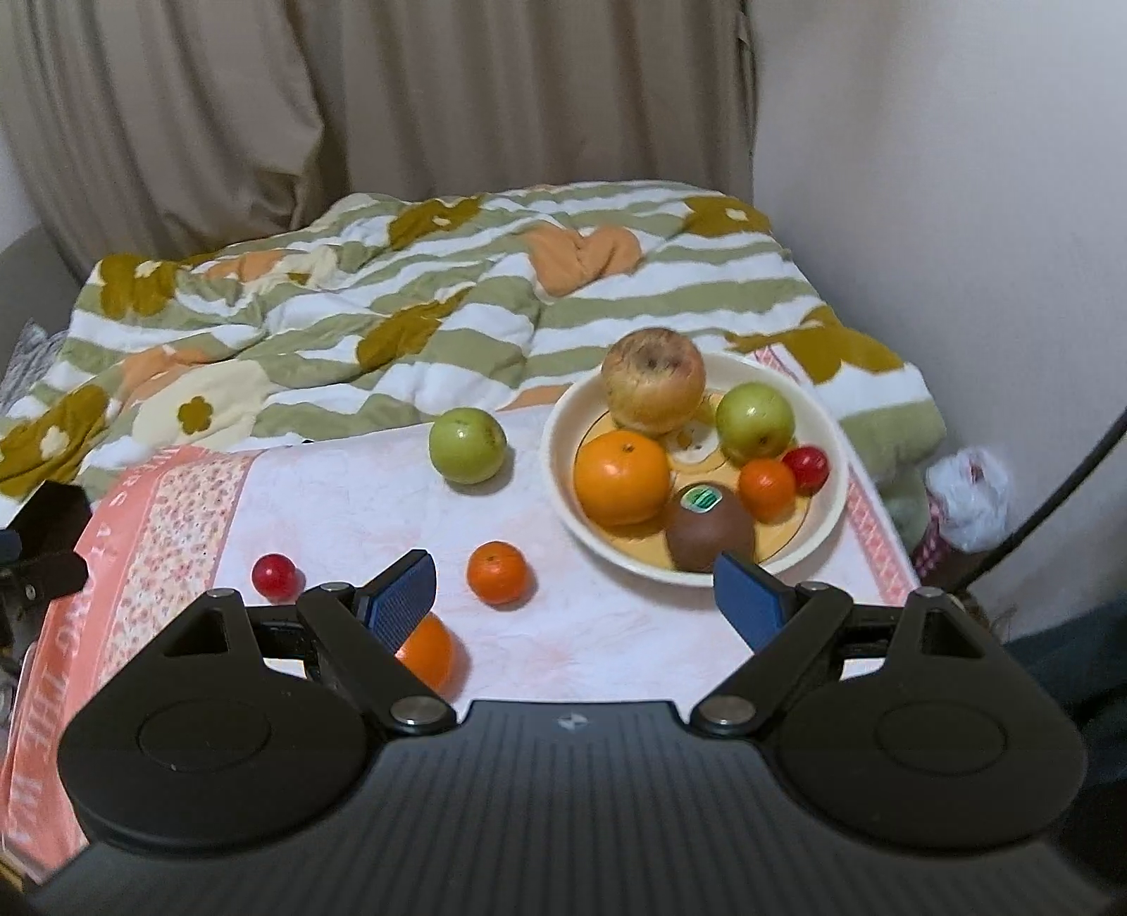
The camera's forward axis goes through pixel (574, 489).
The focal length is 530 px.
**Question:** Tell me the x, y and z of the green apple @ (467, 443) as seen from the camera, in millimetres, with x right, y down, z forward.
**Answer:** (-68, 4, 337)

